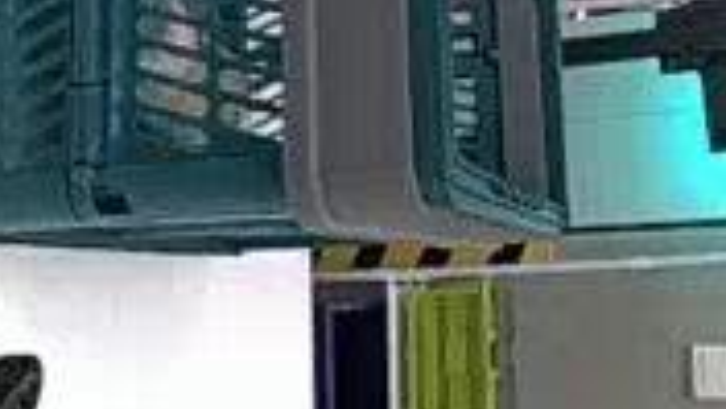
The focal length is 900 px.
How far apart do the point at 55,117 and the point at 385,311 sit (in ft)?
5.989

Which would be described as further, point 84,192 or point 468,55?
point 468,55

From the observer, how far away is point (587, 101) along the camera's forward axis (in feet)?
7.501

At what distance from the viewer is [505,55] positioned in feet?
1.913

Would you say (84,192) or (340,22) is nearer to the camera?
(340,22)

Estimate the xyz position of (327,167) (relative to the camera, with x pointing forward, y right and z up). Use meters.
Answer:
(0.303, -0.012, 0.013)

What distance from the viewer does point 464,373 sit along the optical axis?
6.616ft

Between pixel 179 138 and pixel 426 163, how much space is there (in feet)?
0.337

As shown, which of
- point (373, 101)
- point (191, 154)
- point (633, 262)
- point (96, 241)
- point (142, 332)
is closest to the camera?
point (373, 101)

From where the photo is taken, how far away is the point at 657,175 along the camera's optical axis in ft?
7.282

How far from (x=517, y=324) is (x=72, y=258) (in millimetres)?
1916

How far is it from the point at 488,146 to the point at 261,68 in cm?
27.3

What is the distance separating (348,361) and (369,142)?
181.9cm

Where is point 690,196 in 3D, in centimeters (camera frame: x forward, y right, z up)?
(219.0, 81.2, 2.2)

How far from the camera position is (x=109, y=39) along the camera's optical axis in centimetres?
34.2

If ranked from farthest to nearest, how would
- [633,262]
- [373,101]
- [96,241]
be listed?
1. [633,262]
2. [96,241]
3. [373,101]

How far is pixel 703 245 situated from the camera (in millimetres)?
2172

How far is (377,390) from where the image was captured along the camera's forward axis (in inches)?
83.99

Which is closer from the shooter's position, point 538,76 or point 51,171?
point 51,171

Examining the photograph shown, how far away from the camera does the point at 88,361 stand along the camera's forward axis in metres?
0.501

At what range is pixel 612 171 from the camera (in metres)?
2.259

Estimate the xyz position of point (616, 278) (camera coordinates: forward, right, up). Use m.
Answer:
(2.225, 0.631, -0.181)

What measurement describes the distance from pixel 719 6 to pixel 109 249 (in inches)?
50.07
